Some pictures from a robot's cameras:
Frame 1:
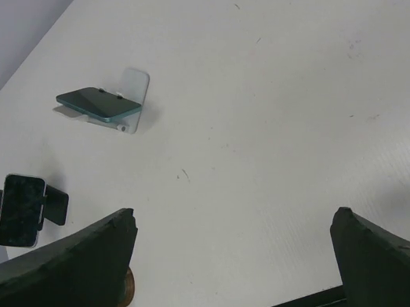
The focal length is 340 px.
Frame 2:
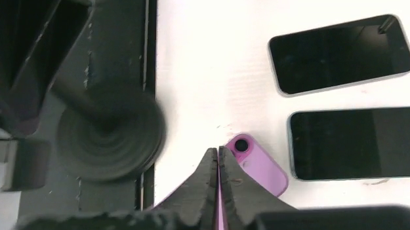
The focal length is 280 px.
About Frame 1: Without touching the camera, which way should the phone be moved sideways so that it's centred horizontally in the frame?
right
